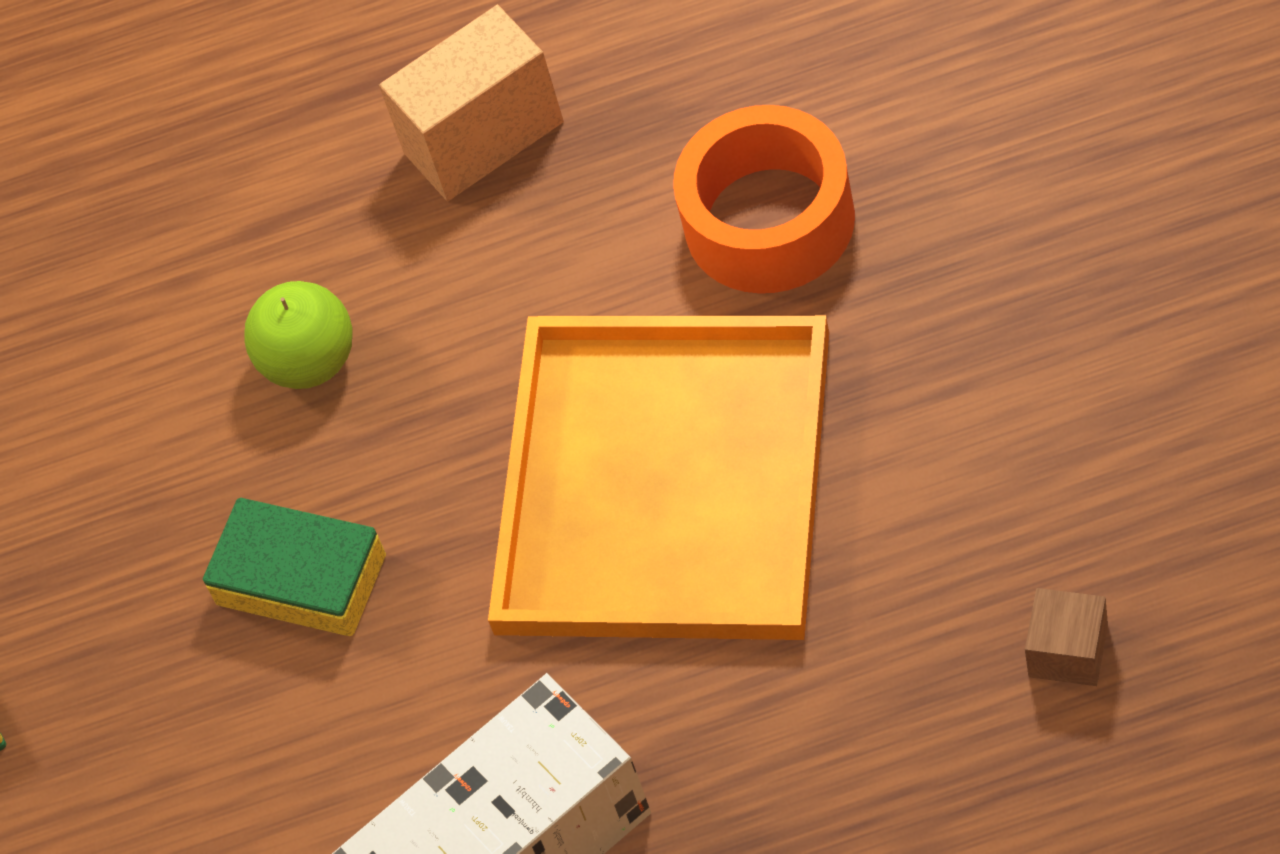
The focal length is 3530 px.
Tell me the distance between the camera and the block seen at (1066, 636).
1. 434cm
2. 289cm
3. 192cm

3

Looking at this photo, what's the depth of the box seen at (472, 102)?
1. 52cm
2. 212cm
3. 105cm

2

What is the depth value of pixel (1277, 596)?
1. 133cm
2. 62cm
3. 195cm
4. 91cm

3

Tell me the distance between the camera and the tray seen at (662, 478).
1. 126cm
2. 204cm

2

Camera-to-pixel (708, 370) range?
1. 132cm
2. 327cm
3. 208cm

3

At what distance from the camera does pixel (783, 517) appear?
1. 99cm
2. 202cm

2

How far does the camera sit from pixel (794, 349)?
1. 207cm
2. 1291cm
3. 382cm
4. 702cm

1

